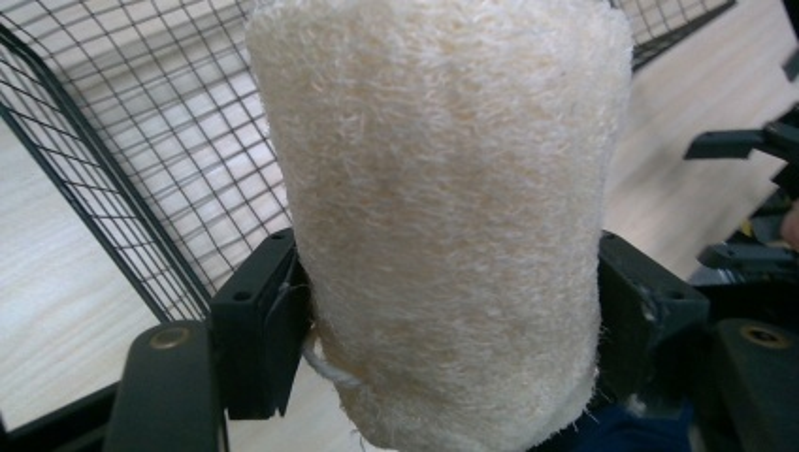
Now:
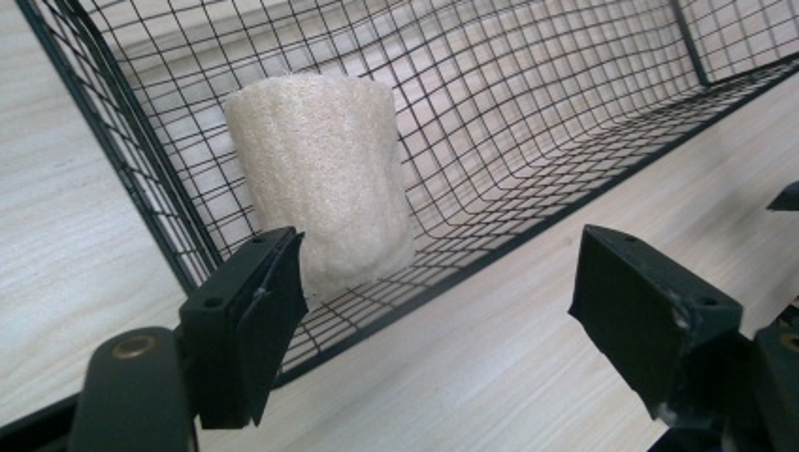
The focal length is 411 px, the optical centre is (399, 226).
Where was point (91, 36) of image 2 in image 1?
[34, 63]
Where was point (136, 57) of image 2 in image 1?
[78, 77]
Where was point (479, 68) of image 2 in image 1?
hidden
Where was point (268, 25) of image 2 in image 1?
[197, 36]
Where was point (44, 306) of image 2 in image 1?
[26, 301]
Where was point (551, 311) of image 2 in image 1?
hidden
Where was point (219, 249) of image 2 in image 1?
[174, 240]
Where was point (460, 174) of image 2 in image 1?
hidden
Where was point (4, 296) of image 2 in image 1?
out of view
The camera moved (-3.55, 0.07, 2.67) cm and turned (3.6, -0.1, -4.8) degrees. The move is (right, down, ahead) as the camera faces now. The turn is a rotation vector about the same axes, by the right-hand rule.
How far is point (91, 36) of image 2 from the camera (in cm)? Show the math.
In image 1: (34, 63)
Lens distortion: small
With the camera's turn undone = (34, 63) rotated by (-3.6, 0.1, 4.8) degrees = (58, 64)
Shift in x = 58 - 91 = -33 px
Pixels from centre = 58 - 399 = -341 px
Depth = (focal length * move right - pixels from centre * move ahead) / shift = (411 * (-3.55) - (-341) * 2.67) / (-33) = (-1459.05 - (-910.47)) / (-33) = -548.58 / (-33) = 16.6 cm
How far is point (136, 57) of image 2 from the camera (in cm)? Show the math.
In image 1: (78, 77)
Lens distortion: small
With the camera's turn undone = (78, 77) rotated by (-3.6, 0.1, 4.8) degrees = (98, 80)
Shift in x = 98 - 136 = -38 px
Pixels from centre = 98 - 399 = -301 px
Depth = (focal length * move right - pixels from centre * move ahead) / shift = (411 * (-3.55) - (-301) * 2.67) / (-38) = (-1459.05 - (-803.67)) / (-38) = -655.38 / (-38) = 17.2 cm
